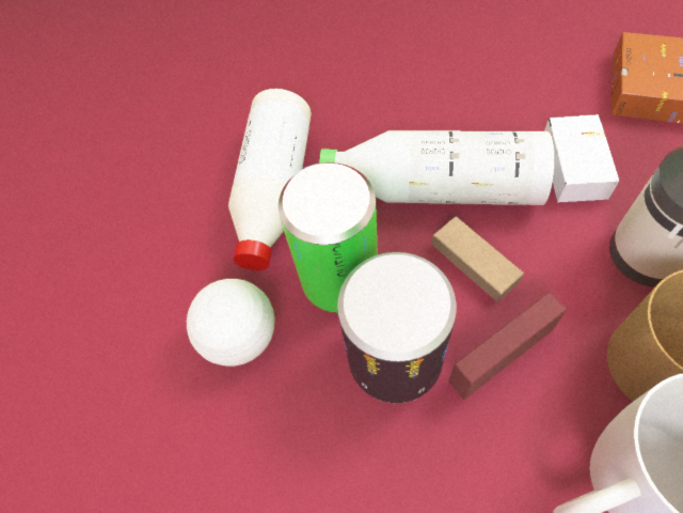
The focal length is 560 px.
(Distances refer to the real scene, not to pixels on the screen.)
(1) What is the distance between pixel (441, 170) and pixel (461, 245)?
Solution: Approx. 6.4 cm.
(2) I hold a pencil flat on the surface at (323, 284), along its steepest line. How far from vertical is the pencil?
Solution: Approx. 0°.
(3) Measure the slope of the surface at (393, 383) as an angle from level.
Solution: Approx. 90°.
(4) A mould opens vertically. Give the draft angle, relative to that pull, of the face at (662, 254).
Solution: Approx. 0°.
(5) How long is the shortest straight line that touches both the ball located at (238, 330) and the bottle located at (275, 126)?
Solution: Approx. 2.2 cm.
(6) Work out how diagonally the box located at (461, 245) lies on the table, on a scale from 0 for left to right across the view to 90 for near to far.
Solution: Approx. 49°.
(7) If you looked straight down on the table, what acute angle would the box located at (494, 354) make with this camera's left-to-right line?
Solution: Approx. 35°.
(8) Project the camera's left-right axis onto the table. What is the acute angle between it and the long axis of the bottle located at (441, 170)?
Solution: Approx. 4°.
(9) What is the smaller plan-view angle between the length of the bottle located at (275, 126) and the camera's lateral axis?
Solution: Approx. 84°.
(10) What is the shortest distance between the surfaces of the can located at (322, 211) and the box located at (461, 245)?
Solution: Approx. 5.3 cm.
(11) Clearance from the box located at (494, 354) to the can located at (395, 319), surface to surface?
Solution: Approx. 0.8 cm.
